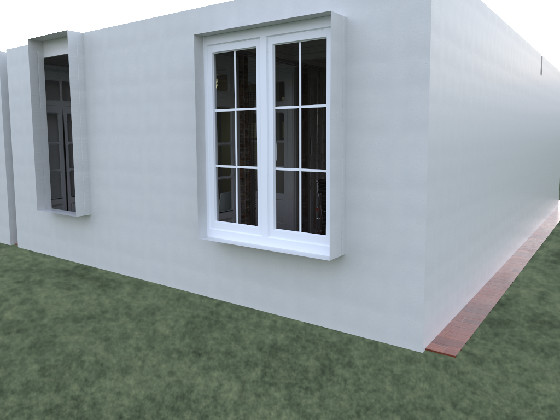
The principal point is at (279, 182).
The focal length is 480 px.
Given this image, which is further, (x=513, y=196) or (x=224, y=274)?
(x=513, y=196)

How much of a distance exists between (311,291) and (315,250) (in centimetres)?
46

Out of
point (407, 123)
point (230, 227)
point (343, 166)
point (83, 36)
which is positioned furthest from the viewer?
point (83, 36)

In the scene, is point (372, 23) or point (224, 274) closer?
point (372, 23)

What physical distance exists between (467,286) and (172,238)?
318cm

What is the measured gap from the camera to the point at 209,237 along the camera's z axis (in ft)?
16.0

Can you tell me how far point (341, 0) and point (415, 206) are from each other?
179 cm

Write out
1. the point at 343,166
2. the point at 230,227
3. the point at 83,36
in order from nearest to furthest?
1. the point at 343,166
2. the point at 230,227
3. the point at 83,36

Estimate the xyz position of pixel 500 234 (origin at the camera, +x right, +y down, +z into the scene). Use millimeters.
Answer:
(2768, 652, 6074)

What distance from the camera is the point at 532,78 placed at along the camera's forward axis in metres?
7.43

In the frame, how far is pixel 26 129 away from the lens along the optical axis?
23.3ft

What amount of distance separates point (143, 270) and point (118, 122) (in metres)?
1.80

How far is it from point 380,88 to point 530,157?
193 inches

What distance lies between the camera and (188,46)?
5.05m

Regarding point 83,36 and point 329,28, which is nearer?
point 329,28

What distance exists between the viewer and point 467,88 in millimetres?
4491

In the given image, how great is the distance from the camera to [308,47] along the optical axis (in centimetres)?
678

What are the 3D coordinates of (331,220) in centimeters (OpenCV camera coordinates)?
(42, 30, 395)

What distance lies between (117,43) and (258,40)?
2.22 metres

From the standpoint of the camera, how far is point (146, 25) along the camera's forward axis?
539cm

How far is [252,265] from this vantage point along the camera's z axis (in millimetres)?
4790

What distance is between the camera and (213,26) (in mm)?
4825

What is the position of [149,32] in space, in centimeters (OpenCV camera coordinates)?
(-145, -167, 538)
